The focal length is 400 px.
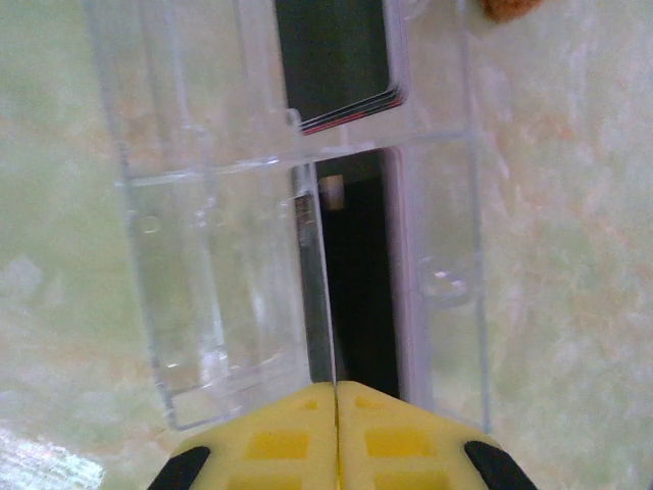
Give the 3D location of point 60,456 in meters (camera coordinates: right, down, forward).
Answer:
(-0.113, 0.089, 0.166)

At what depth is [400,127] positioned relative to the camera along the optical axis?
0.224 meters

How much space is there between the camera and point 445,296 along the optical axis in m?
0.248

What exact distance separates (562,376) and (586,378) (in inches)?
1.21

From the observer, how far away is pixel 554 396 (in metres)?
0.303

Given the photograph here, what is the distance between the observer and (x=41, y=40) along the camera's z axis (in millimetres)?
152

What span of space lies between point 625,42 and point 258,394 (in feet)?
1.206

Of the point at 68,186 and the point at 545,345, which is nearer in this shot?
the point at 68,186

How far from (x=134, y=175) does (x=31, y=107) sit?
0.043m

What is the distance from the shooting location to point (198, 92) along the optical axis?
0.177 meters

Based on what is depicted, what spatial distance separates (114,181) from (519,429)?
30.7 cm

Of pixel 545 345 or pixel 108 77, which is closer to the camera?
pixel 108 77

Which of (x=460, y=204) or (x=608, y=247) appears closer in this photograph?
(x=460, y=204)

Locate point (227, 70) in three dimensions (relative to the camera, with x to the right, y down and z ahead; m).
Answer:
(-0.047, -0.080, 0.181)

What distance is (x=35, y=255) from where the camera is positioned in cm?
15.6

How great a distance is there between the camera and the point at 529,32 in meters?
0.260

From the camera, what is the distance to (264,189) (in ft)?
0.635
